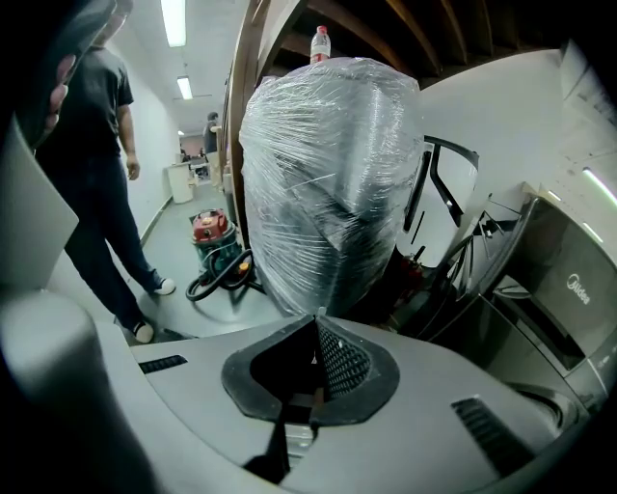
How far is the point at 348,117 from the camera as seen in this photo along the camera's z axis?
0.23m

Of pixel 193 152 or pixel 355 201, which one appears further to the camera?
pixel 193 152

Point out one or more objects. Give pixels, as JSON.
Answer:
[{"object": "bottle", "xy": [321, 43]}]

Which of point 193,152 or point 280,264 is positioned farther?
point 193,152

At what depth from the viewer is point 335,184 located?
0.31m

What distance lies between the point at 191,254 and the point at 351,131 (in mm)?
1476

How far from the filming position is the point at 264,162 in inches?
15.85

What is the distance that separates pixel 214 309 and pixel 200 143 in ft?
15.72

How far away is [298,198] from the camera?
1.175ft

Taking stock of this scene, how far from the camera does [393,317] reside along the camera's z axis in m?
0.71

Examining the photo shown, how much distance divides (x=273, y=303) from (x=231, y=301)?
267 mm

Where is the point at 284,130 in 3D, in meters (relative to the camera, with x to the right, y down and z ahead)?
(-0.077, -0.291, 0.309)

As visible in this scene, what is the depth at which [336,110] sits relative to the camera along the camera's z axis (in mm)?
229

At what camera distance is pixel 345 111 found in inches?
8.90

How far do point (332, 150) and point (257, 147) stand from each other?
0.28 meters

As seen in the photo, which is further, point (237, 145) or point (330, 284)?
point (237, 145)

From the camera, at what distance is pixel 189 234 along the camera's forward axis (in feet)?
4.28

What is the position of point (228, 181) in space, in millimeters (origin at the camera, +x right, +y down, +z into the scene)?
(-766, -563, 1109)
